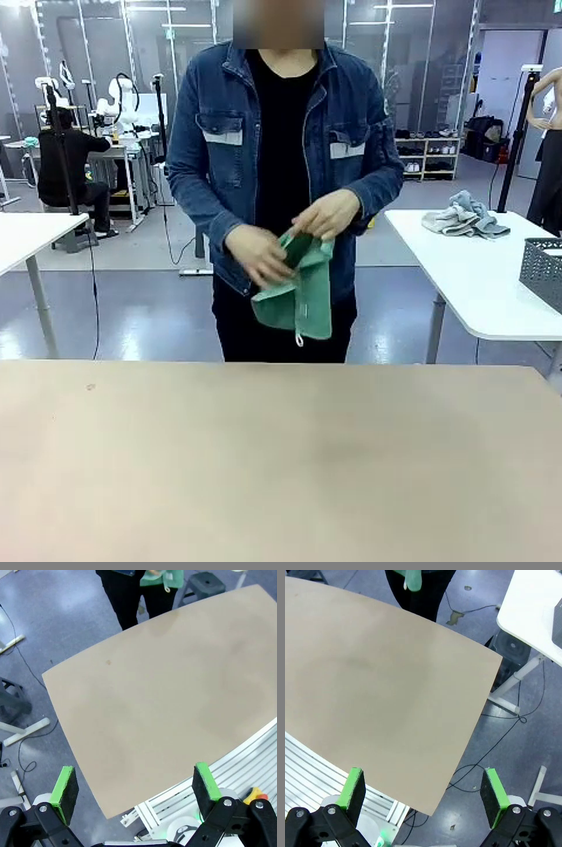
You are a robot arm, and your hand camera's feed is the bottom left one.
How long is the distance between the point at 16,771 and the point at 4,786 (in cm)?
20.0

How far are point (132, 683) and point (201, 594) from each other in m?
1.20

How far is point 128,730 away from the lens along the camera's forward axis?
702 millimetres

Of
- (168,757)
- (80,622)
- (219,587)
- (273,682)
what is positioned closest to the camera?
(168,757)

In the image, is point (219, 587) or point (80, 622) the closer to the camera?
point (219, 587)

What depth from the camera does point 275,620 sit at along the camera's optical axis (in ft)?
2.67

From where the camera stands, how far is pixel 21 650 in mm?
1845

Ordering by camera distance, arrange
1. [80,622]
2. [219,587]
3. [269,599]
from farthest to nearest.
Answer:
1. [80,622]
2. [219,587]
3. [269,599]

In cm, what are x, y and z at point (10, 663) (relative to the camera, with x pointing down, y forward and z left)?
(-45.8, 181.4, 128.9)

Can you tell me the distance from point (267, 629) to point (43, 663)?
1.78 metres

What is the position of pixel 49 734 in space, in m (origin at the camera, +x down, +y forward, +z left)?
(0.216, 1.622, 0.738)

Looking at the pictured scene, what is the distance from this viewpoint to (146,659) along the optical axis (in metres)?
0.77

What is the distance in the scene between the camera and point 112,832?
1.38 metres

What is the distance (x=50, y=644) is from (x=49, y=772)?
119.2 cm

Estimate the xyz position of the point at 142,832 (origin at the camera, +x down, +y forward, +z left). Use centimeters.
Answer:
(92.2, 137.6, -3.5)

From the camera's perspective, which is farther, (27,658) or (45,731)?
(27,658)

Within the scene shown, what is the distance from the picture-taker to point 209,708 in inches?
28.00

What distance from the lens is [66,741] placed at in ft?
5.26

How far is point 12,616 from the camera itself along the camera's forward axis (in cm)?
197.9

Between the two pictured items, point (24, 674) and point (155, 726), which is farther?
point (24, 674)

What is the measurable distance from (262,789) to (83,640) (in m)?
1.78

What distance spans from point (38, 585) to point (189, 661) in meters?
2.39

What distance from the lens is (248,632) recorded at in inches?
31.22
